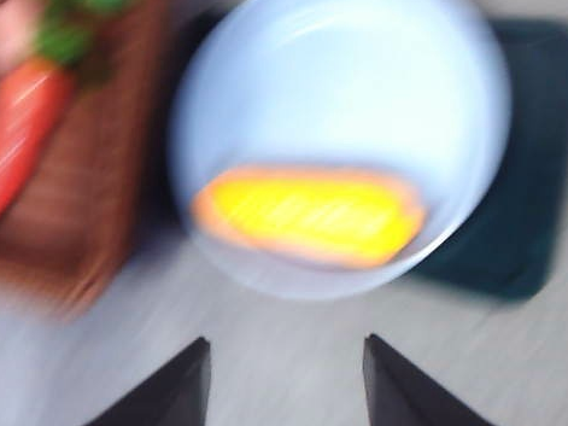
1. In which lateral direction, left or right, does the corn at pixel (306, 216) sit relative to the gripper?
right
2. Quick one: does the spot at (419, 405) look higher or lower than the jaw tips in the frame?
lower
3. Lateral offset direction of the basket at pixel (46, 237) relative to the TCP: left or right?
left
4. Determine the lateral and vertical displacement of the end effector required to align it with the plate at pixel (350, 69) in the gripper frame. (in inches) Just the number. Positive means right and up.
(+1.6, +1.5)
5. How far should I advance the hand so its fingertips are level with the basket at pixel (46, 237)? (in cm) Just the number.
28.6
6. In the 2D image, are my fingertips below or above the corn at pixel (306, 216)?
below
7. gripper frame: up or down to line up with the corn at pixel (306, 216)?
down
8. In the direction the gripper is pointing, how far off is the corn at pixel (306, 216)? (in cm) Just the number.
18.2
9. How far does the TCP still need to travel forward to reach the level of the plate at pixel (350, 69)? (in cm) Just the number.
25.2
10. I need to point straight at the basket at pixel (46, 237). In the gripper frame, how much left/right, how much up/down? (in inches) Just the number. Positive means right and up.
(-7.3, -3.6)
